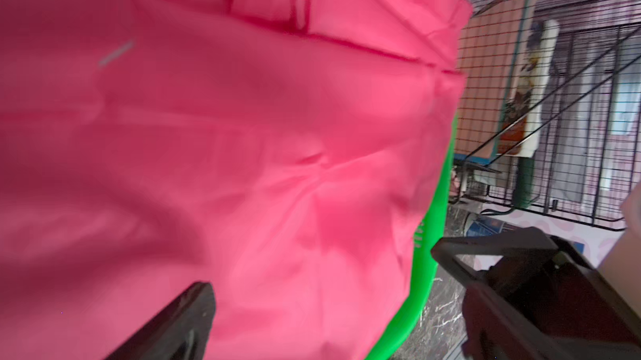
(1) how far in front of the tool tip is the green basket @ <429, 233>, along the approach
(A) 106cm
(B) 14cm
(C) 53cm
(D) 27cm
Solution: B
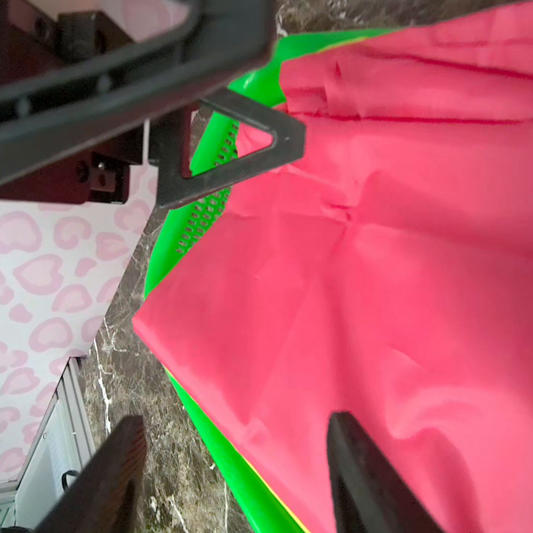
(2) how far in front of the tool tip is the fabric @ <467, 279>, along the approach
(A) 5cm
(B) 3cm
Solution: A
